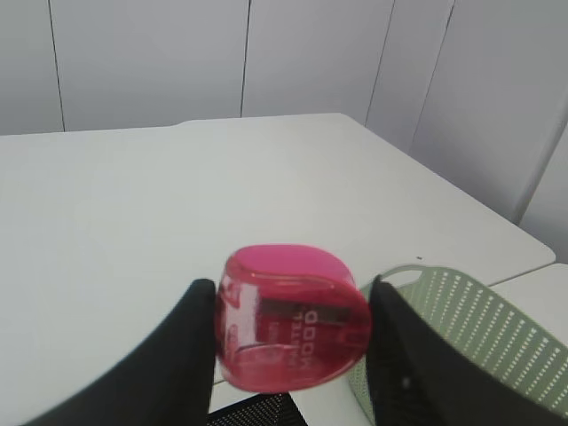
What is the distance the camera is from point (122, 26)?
0.881 metres

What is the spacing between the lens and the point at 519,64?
2.638 ft

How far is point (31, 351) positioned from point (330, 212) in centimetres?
41.8

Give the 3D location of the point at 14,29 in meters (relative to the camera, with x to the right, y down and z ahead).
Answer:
(-0.489, -0.305, 0.797)

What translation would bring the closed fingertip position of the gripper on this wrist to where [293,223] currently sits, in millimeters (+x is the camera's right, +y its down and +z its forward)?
(10, 5, 505)

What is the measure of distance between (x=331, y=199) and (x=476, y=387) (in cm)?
63.0

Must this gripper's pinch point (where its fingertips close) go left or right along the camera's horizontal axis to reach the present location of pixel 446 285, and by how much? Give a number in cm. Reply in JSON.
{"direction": "right", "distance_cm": 16.2}

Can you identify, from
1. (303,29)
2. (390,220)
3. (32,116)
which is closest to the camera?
(390,220)

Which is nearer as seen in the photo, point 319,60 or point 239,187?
point 239,187

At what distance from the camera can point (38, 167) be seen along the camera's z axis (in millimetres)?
662

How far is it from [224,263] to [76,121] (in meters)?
0.587

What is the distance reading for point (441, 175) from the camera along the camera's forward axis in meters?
1.003

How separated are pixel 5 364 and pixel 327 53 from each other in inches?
38.71

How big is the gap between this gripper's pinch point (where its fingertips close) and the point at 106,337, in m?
0.356

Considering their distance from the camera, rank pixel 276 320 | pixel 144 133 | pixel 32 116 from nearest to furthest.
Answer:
pixel 276 320, pixel 144 133, pixel 32 116

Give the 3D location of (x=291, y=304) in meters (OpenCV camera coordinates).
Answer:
(0.002, 0.025, 0.104)

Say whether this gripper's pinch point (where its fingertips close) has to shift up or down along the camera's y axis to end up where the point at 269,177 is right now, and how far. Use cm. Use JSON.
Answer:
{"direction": "up", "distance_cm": 6.7}

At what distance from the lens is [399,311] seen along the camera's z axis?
99 millimetres

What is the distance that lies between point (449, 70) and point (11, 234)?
0.885m

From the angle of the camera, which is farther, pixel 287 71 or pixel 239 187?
pixel 287 71

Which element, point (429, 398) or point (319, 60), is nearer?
point (429, 398)

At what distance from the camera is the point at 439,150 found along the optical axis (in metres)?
1.005

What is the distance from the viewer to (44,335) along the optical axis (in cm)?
41.0

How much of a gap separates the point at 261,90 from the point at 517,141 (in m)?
0.591

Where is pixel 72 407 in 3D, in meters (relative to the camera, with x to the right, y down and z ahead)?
(-0.031, 0.031, 0.065)

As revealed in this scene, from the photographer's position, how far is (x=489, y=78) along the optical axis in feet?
2.848

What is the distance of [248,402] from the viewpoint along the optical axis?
0.265m
